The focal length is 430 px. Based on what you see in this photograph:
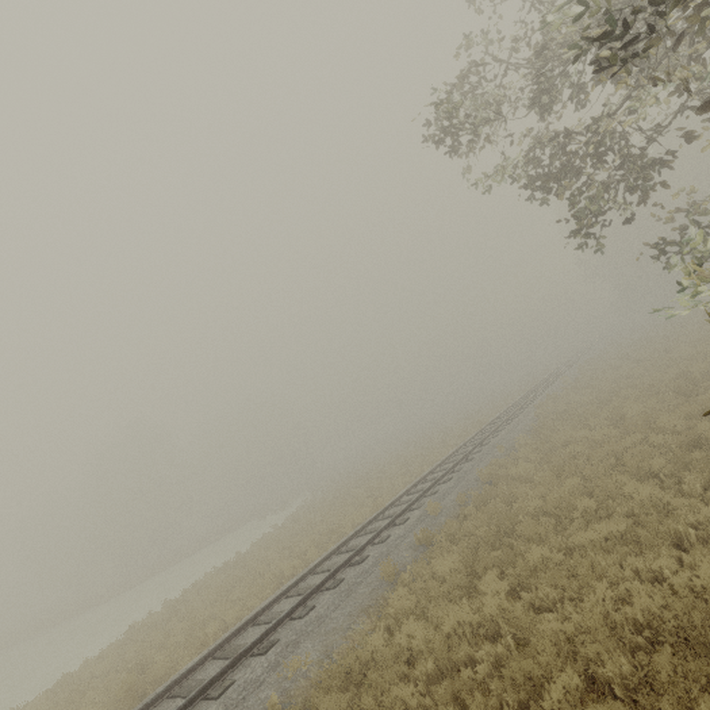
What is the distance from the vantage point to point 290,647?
8.95m

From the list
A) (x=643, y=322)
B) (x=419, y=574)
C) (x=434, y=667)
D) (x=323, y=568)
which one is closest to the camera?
(x=434, y=667)

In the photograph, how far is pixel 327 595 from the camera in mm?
10667

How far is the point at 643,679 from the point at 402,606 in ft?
14.5

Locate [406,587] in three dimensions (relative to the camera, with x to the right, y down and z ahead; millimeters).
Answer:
(1056, 4987, 9395)

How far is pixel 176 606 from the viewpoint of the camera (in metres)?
19.5

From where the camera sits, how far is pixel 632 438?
12362 mm

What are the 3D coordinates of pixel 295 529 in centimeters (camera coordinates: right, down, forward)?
(-347, 990, 2439)

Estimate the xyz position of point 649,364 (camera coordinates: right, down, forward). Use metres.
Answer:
(15.17, 0.51, 23.56)

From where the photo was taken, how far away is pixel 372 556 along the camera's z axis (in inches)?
478

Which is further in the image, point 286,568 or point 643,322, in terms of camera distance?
point 643,322

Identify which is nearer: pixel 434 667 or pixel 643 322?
pixel 434 667

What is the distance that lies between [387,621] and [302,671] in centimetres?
190

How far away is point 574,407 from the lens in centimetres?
2085

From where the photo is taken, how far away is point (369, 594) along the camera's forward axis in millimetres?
10051

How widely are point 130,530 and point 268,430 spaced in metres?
25.5

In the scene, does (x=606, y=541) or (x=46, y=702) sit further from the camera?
(x=46, y=702)

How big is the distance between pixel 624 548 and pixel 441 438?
90.0ft

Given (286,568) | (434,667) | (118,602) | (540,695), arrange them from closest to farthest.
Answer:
(540,695) → (434,667) → (286,568) → (118,602)

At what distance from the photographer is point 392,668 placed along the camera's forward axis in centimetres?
674
